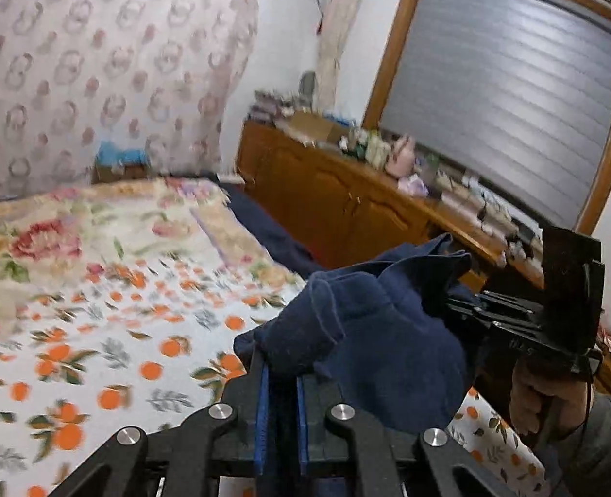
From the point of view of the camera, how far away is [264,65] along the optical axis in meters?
1.894

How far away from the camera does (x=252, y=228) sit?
1.112m

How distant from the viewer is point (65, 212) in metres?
0.804

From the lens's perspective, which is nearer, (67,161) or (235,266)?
(235,266)

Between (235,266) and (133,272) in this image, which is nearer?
(133,272)

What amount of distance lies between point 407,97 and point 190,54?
4.555 ft

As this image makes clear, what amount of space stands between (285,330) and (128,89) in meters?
1.901

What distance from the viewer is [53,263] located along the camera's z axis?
1.958 feet

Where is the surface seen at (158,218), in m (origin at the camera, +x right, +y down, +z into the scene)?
(-0.509, -0.116, 0.963)

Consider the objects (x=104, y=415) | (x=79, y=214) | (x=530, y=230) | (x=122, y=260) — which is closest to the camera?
(x=104, y=415)

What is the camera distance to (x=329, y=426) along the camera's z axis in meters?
0.071

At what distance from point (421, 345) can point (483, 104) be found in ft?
5.977

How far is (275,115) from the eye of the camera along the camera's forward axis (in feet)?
6.286

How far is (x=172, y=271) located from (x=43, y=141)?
4.919 ft

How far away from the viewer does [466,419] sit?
285mm

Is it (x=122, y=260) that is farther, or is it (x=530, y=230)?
(x=530, y=230)

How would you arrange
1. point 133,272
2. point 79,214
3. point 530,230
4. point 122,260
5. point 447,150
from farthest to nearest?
point 447,150 → point 530,230 → point 79,214 → point 122,260 → point 133,272

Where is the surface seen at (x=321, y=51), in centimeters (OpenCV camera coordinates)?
(14.4, -143.7, 184.8)

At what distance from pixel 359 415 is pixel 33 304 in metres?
0.685

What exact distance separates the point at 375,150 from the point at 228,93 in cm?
104.4

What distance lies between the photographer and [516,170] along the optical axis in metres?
1.329

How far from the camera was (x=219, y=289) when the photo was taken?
0.499 m

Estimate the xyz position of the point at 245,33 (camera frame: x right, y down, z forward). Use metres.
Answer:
(-0.368, -1.476, 1.633)
